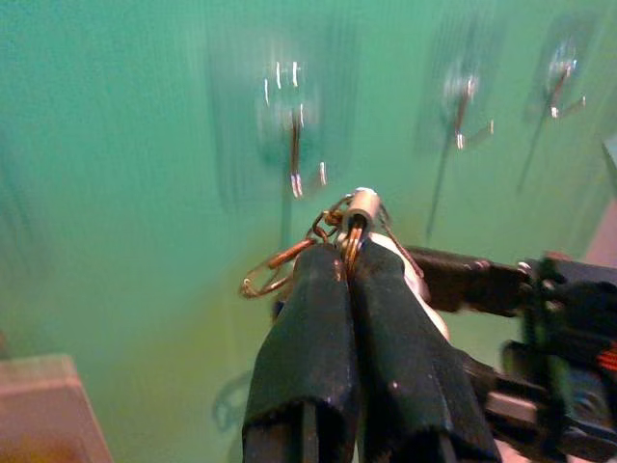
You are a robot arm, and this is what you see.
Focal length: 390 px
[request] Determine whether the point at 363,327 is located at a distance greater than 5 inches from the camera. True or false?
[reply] false
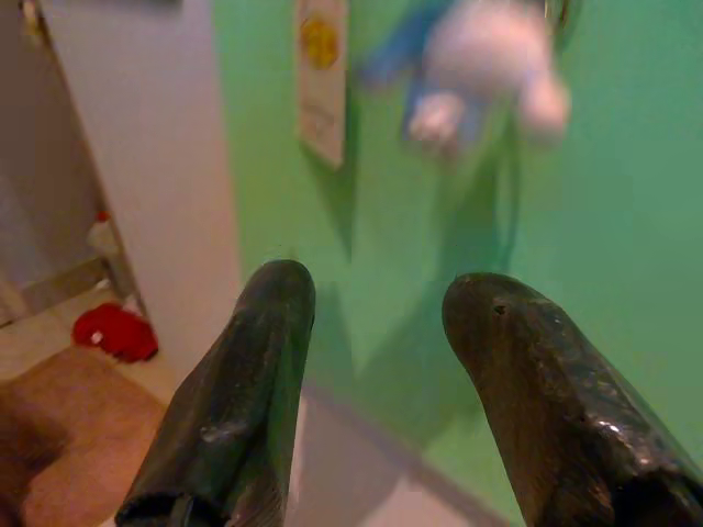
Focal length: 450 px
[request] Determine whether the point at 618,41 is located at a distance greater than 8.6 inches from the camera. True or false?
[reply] false
